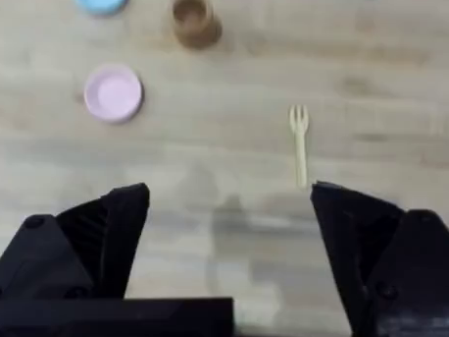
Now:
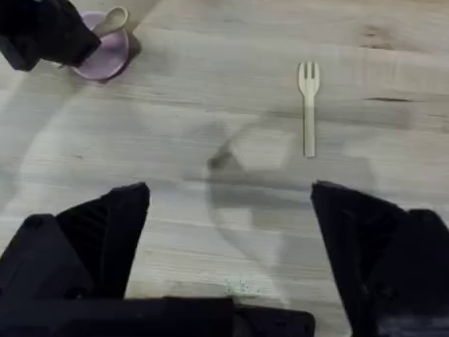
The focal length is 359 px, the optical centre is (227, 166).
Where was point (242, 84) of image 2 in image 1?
[240, 125]
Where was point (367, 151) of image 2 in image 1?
[354, 184]
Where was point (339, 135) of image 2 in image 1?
[328, 169]
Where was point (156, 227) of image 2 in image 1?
[159, 257]
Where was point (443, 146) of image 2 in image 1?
[423, 179]
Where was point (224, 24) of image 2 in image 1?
[225, 75]
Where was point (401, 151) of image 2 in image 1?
[385, 184]
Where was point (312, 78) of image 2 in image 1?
[301, 117]
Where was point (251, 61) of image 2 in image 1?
[248, 106]
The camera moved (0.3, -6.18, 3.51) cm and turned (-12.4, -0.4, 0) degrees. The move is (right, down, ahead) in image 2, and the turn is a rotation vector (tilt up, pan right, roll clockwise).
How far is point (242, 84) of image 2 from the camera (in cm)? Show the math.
In image 1: (240, 125)
Lens distortion: small
Corrected for the turn = (240, 125) rotated by (12.4, 0.4, 0) degrees = (243, 43)
Parallax in y = 43 − 84 = -41 px
Pixels from centre = 43 − 166 = -123 px
Depth = (focal length × move down − pixels from centre × move ahead) ÷ parallax = (359 × (-6.18) − (-123) × 3.51) ÷ (-41) = (-2218.62 − (-431.73)) ÷ (-41) = -1786.89 ÷ (-41) = 43.6 cm
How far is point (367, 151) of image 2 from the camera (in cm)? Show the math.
In image 1: (354, 184)
Lens distortion: small
Corrected for the turn = (354, 184) rotated by (12.4, 0.4, 0) degrees = (358, 106)
Parallax in y = 106 − 151 = -45 px
Pixels from centre = 106 − 166 = -60 px
Depth = (focal length × move down − pixels from centre × move ahead) ÷ parallax = (359 × (-6.18) − (-60) × 3.51) ÷ (-45) = (-2218.62 − (-210.6)) ÷ (-45) = -2008.02 ÷ (-45) = 44.6 cm
